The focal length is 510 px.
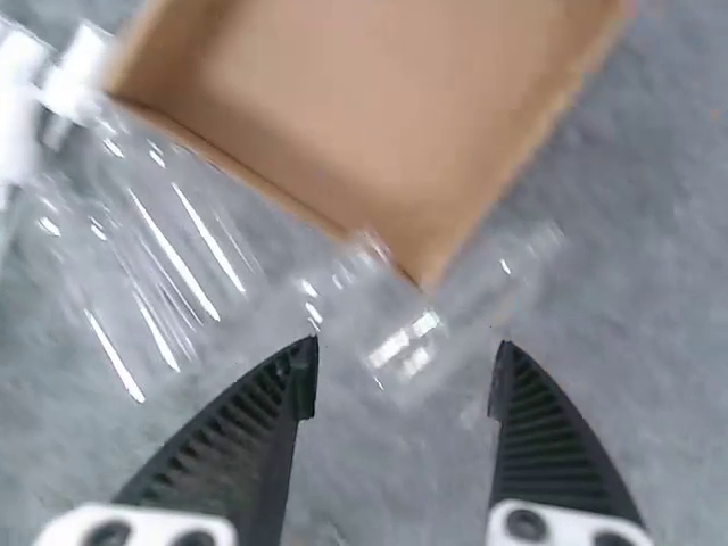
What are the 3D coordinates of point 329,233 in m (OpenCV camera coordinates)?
(-0.022, -0.020, 0.248)

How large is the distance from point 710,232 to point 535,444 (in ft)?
0.753

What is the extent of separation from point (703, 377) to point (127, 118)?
0.326m

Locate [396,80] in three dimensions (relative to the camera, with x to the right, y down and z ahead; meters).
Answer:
(0.011, -0.095, 0.252)

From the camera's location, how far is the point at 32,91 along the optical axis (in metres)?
0.244

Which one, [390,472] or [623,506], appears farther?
[390,472]

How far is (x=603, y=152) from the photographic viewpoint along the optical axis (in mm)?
257

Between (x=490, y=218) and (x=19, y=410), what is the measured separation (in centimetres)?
26.3

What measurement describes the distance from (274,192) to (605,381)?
0.655 ft

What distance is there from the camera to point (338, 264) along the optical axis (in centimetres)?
26.1

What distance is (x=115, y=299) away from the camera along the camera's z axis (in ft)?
0.853

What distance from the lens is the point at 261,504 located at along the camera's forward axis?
0.085 meters

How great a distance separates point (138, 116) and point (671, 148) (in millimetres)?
252

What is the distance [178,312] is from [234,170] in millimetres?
81

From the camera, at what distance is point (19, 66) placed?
0.794ft

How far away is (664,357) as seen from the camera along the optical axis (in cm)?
27.6

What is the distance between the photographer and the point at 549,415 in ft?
0.332

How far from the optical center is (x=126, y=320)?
0.262 metres

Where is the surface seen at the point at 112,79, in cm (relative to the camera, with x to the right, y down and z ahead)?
(-10.7, -8.0, 21.1)

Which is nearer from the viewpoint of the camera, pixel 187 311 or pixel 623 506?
pixel 623 506

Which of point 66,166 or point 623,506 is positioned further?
point 66,166
